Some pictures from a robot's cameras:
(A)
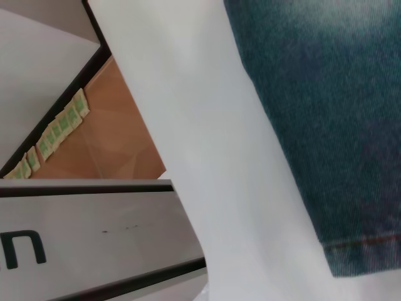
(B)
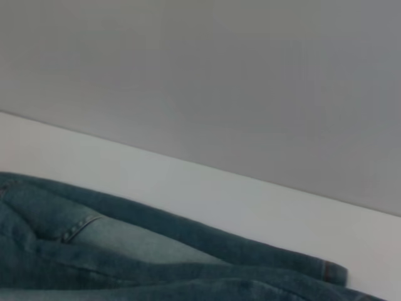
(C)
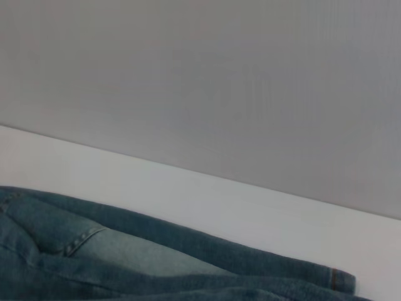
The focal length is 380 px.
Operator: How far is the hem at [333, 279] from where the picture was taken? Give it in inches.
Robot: 10
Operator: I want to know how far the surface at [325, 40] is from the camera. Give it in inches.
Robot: 11
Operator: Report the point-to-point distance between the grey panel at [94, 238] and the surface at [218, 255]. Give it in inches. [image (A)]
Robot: 11
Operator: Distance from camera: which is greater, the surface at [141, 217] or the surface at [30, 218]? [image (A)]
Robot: surface at [141, 217]
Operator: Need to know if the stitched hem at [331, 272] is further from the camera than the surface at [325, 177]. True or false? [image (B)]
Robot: False
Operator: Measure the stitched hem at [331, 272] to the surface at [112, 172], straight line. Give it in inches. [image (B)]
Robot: 10
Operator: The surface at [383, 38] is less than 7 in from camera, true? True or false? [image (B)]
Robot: False
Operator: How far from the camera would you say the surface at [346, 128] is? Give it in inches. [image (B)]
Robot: 12
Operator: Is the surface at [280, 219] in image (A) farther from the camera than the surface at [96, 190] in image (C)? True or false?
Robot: False
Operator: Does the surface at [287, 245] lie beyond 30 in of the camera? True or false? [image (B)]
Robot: False
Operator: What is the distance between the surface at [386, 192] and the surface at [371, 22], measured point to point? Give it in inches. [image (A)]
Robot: 4
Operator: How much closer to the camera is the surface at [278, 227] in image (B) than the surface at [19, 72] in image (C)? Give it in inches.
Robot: 6
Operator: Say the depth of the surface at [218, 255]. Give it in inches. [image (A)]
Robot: 10
